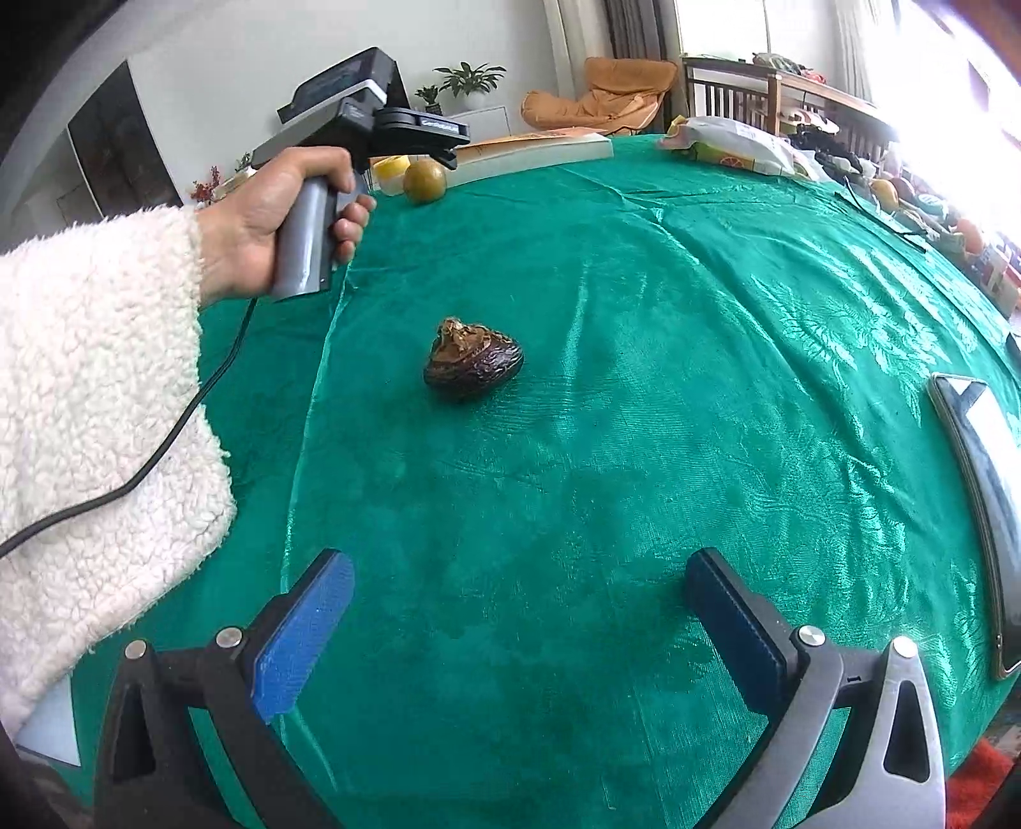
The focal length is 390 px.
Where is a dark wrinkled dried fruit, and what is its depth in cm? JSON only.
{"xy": [469, 358], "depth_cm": 14.8}
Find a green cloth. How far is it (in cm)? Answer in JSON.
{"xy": [732, 344], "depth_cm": 16.3}
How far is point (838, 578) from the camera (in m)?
0.09
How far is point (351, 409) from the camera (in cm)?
18.0
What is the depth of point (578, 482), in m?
0.14
